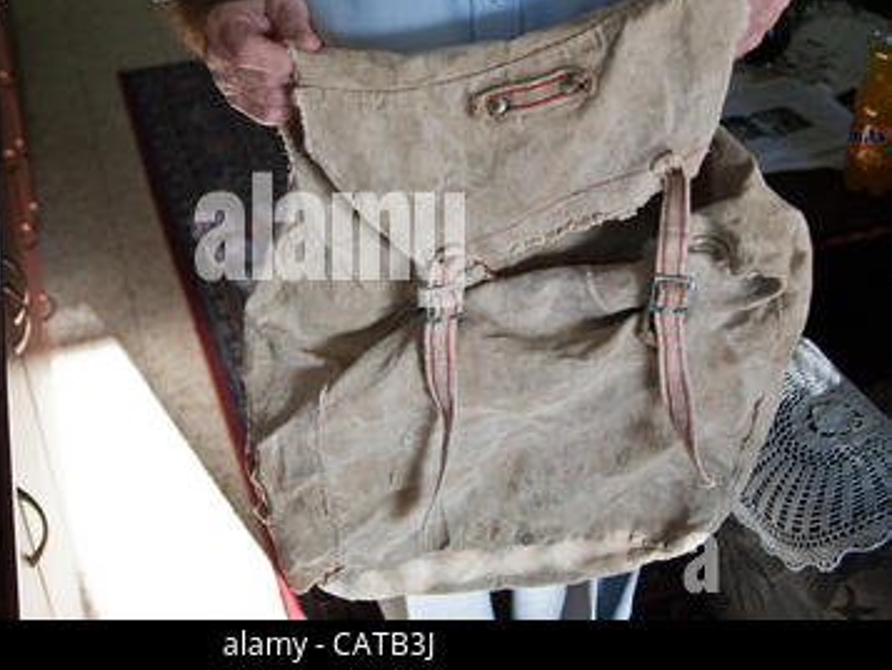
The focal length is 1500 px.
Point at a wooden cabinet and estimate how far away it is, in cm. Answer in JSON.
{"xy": [28, 368], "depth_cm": 197.4}
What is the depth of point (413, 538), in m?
1.381
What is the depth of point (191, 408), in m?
2.491
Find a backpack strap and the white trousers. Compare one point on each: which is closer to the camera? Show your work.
Backpack strap: at (675, 306), depth ≈ 127.0 cm
White trousers: at (525, 603), depth ≈ 165.2 cm
Depths: 127.0 < 165.2
Closer to the camera: backpack strap
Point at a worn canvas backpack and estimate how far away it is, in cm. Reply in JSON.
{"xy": [525, 308], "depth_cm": 131.2}
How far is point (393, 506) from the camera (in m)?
1.363
